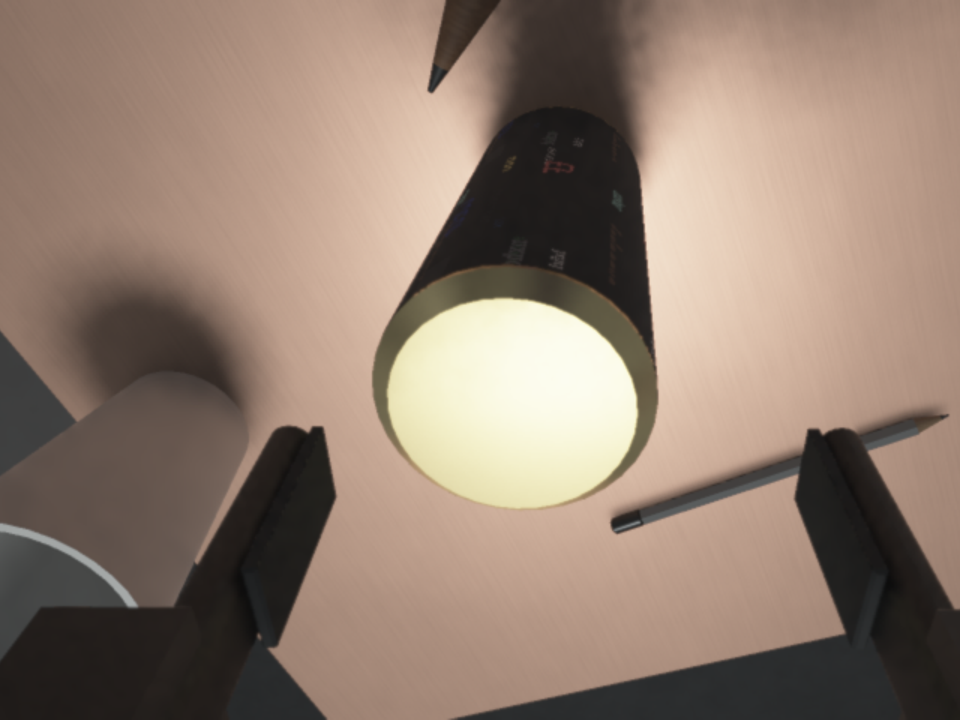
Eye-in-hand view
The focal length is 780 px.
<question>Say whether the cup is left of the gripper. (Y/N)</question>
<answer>Y.</answer>
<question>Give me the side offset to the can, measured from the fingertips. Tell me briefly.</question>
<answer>0.6 cm left to line up with the can.</answer>
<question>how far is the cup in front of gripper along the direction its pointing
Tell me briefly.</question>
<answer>6.8 cm more.</answer>
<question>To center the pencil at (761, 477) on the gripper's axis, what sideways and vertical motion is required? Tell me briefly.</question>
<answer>7.6 cm right and 10.9 cm down.</answer>
